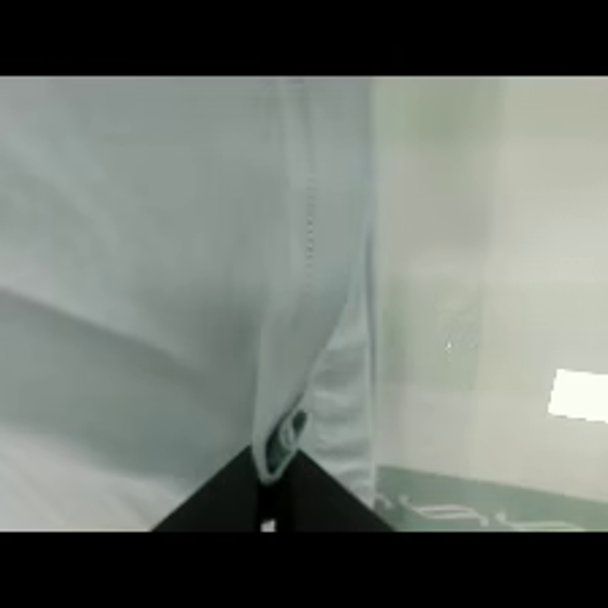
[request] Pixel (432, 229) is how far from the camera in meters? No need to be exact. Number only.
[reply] 0.19
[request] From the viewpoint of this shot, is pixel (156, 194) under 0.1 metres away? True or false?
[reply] false
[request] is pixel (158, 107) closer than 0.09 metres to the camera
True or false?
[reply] false
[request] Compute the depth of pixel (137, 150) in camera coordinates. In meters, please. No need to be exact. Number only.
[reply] 0.20
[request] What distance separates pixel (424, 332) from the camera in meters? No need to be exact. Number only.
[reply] 0.21
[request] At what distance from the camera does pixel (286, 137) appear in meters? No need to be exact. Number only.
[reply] 0.19
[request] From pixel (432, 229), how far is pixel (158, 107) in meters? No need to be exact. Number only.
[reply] 0.09
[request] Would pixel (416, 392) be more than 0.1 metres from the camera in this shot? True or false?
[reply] true
